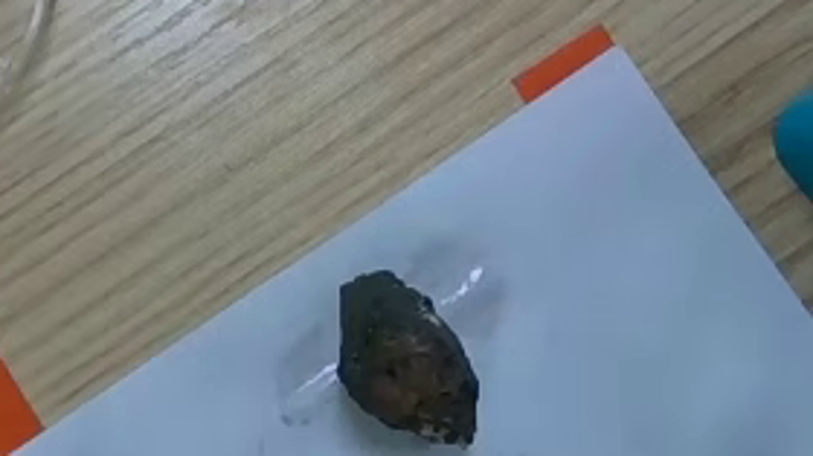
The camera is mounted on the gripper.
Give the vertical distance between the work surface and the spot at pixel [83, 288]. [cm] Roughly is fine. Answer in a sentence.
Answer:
Its height is 0 cm.
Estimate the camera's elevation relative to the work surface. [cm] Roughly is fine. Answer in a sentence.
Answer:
The camera is at 19 cm.
